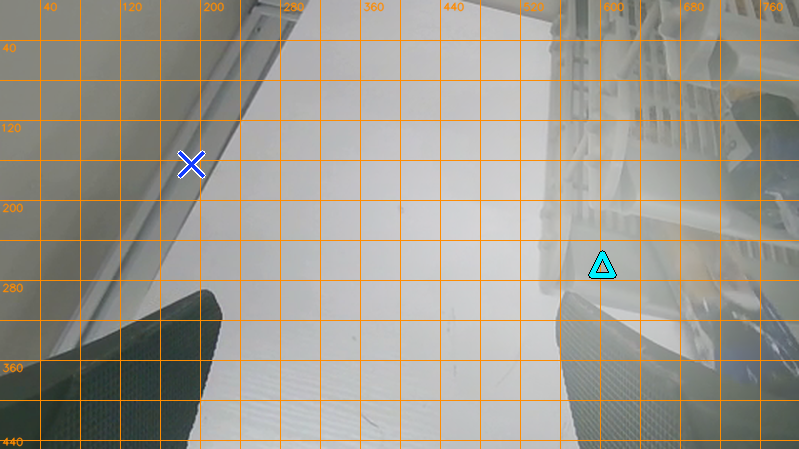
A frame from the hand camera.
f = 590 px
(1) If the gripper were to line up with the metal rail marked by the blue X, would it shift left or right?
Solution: Left
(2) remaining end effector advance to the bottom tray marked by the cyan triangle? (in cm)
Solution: 18.7 cm
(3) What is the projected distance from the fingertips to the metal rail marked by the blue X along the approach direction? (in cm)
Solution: 27.7 cm
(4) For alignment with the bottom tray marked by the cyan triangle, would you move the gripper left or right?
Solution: Right
